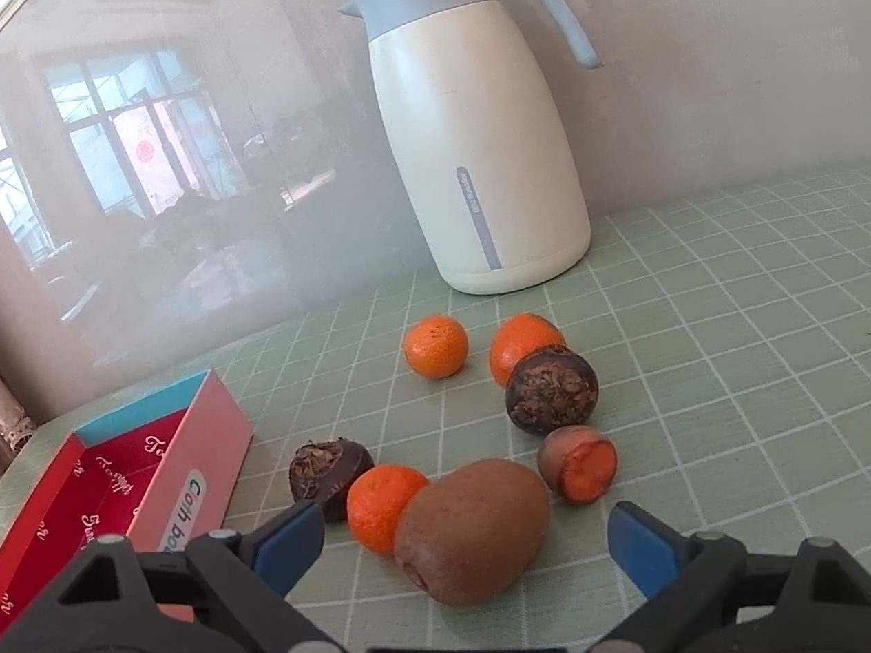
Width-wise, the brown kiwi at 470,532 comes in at 5.8 cm.
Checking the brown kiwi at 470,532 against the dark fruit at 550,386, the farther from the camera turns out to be the dark fruit.
